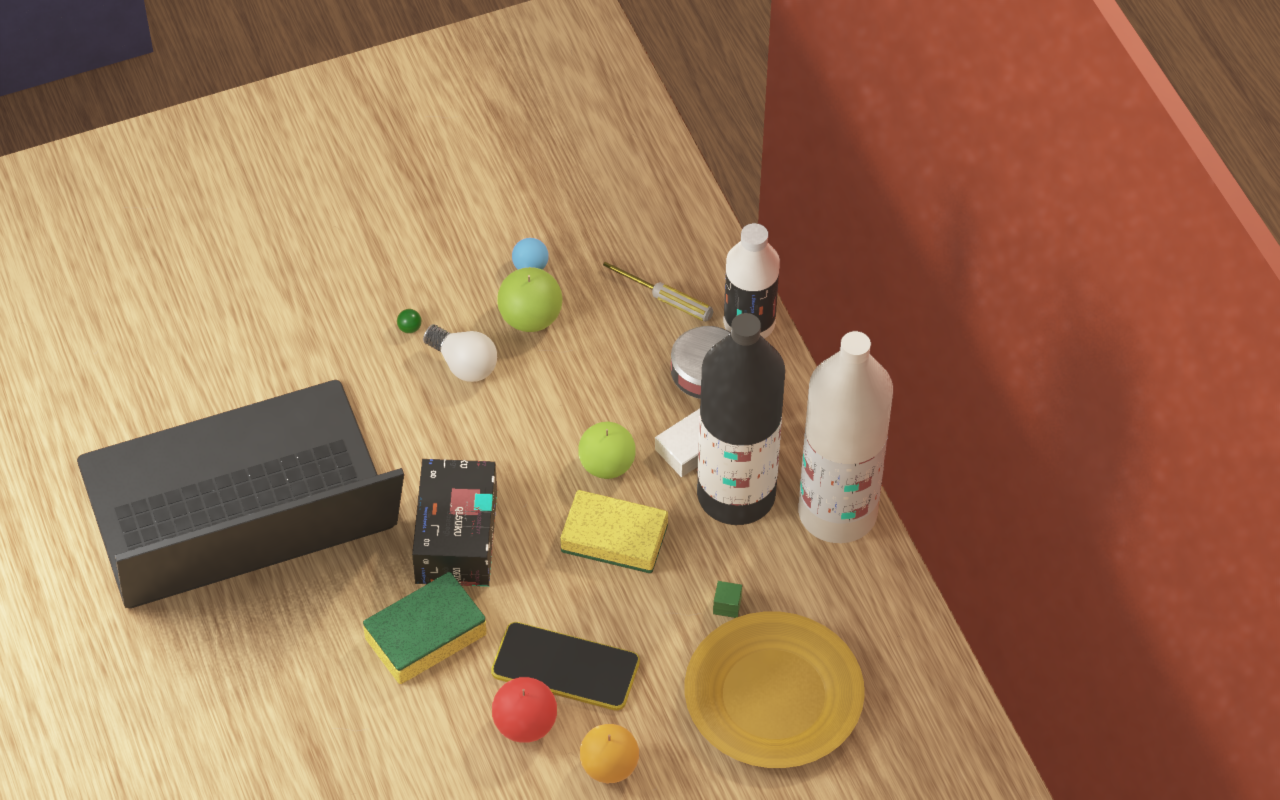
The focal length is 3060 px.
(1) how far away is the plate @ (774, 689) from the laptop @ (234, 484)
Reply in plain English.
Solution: roughly 0.65 m
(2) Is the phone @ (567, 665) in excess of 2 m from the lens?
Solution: yes
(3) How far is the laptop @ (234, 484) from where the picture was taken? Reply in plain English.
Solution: 3.39 m.
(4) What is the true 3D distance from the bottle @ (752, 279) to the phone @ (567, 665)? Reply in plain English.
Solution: I get 0.49 m.
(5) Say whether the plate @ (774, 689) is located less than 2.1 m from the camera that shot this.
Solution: no
